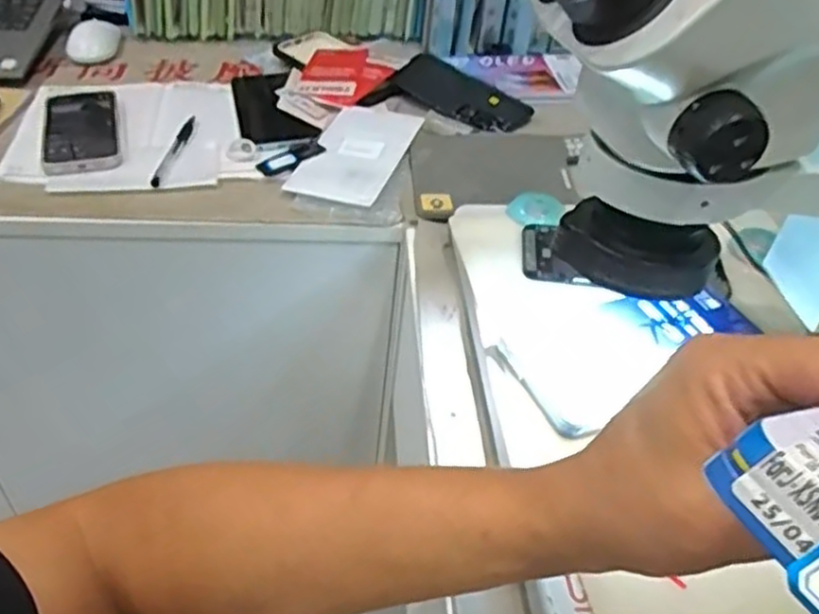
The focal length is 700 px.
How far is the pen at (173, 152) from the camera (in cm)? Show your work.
Opposite edges: (195, 117), (151, 188)
True size parallel to the image plane ≈ 8.0 cm
Size in the image = √((195 - 151)² + (188 - 117)²) = 84 px
Depth = focal length × true size / size in the image = 700 × 8.0 / 84 = 66.7 cm
